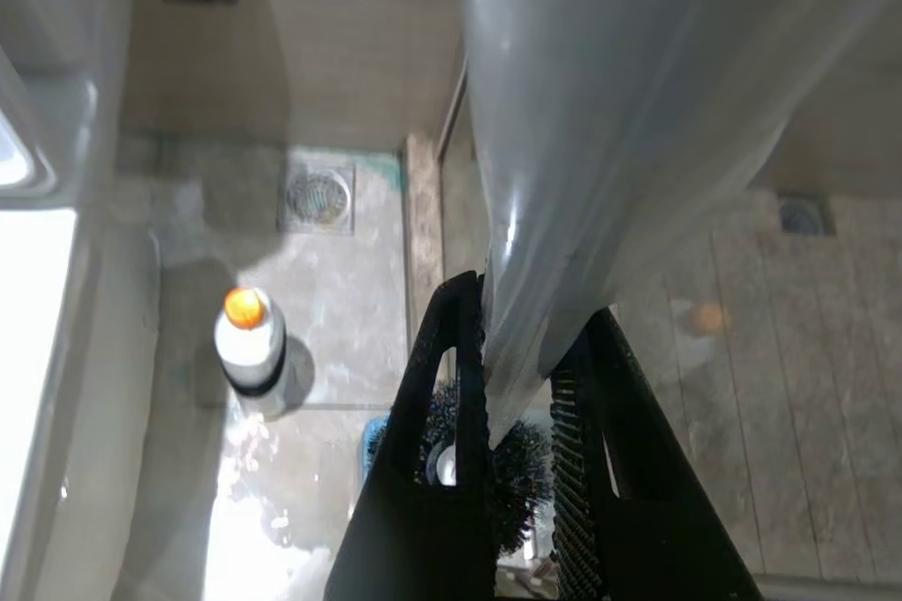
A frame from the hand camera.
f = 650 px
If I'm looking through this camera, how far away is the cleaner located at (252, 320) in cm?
~53.6 cm
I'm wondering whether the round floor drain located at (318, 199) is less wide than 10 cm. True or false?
true
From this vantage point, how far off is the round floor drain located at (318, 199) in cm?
~88.4 cm
